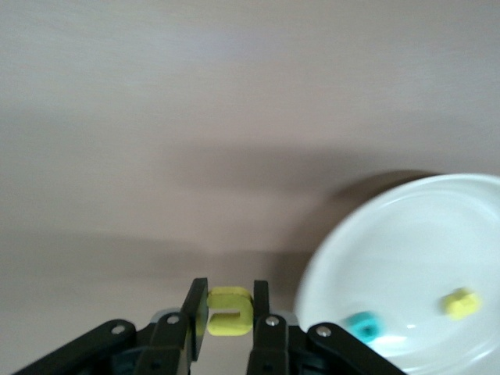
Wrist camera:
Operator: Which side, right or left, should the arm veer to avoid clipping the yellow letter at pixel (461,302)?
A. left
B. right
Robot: A
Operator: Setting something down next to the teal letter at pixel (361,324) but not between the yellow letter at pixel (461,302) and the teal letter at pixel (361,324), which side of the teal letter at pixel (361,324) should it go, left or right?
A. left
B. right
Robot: A
